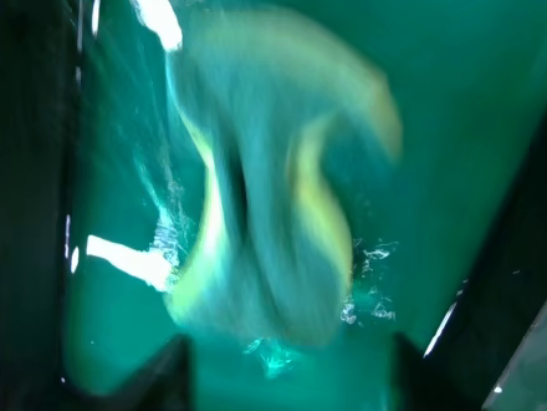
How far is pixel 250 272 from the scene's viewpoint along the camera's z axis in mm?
153

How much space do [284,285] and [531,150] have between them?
0.11 meters

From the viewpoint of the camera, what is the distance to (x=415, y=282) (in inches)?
6.85

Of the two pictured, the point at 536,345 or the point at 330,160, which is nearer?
the point at 330,160

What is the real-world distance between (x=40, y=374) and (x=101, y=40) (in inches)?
5.84

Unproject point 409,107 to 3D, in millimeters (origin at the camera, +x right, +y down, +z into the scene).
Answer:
(51, -36, 148)

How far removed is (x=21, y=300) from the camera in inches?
6.28

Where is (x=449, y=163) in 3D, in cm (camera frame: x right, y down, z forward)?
(6.9, -1.6, 15.4)

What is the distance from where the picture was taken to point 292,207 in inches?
5.90

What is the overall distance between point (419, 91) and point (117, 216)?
13.0cm

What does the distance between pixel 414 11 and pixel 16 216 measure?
0.15 meters

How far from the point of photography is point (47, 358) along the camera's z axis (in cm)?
18.8

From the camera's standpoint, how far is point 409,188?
0.16 meters

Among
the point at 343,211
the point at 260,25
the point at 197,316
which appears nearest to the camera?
the point at 260,25

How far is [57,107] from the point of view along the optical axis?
0.482 ft

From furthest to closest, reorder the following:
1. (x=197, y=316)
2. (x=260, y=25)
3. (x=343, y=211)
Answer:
(x=197, y=316) > (x=343, y=211) > (x=260, y=25)

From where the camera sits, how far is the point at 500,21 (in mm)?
136

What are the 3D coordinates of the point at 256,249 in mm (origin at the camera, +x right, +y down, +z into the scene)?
(-6, 17, 152)

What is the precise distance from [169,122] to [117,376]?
0.13m

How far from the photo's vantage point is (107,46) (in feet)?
0.49

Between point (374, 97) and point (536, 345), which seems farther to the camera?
point (536, 345)

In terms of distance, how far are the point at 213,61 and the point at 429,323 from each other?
14.5cm

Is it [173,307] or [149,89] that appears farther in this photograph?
[173,307]
